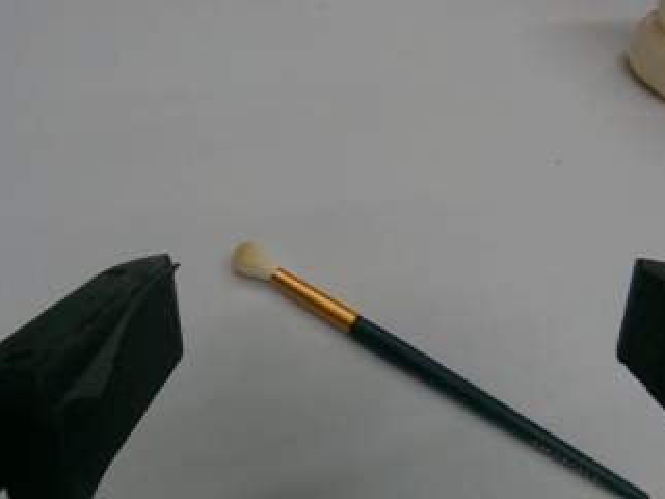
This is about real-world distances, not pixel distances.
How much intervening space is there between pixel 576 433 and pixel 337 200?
0.131 m

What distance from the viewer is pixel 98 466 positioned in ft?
0.215

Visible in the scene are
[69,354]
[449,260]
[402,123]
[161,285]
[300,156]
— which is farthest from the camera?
[402,123]

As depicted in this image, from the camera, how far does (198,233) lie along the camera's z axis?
18.6 cm

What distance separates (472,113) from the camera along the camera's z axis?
260 mm

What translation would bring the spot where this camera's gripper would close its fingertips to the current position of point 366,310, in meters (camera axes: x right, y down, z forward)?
(-0.002, 0.016, 0.059)

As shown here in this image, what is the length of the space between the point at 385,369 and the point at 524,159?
14.9 cm

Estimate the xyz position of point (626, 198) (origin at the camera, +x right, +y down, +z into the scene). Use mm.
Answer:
(155, -27, 229)

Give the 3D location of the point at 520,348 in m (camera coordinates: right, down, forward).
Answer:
(0.072, 0.038, 0.168)

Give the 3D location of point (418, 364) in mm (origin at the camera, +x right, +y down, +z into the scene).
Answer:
(30, 40, 155)

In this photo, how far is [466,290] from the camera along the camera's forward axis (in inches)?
7.18

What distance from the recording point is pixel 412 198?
211 millimetres

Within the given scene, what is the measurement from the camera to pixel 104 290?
75mm

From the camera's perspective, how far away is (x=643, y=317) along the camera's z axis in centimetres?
8.3

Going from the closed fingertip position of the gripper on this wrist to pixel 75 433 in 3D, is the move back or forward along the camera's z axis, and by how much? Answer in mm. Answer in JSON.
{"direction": "back", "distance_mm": 52}

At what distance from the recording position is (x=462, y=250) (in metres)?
0.195

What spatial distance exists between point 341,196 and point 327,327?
6.7 cm

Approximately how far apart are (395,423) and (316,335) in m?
0.041

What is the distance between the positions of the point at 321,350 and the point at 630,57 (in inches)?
12.20

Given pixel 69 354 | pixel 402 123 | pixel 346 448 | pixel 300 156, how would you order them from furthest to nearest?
pixel 402 123
pixel 300 156
pixel 346 448
pixel 69 354

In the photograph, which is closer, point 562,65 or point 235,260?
point 235,260

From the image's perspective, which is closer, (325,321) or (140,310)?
(140,310)

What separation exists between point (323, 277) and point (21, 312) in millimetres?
104

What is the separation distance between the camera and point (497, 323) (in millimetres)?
174

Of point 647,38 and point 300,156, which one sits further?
point 647,38

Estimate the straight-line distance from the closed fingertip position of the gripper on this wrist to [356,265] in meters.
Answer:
0.072

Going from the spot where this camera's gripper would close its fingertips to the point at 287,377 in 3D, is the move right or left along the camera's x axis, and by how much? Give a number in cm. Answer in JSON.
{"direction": "left", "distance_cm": 3.0}
